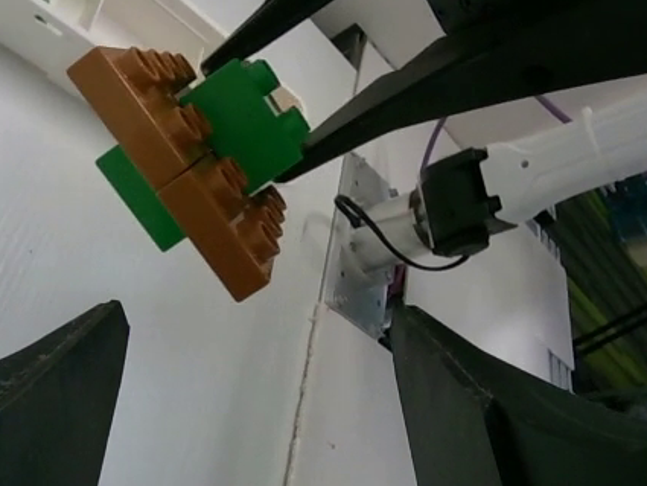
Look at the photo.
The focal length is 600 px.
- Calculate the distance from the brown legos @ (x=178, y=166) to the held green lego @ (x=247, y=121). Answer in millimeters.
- The distance is about 33 mm.
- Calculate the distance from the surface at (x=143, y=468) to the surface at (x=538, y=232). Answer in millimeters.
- The distance is about 891 mm.
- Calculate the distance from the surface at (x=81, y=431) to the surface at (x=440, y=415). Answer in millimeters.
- The distance is about 70 mm.
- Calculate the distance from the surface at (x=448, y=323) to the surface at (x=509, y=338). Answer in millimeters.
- The distance is about 168 mm.
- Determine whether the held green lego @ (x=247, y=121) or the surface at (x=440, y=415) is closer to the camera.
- The surface at (x=440, y=415) is closest.
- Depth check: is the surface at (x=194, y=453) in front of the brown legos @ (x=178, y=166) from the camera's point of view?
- No
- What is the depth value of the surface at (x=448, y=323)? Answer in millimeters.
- It's roughly 734 mm from the lens.
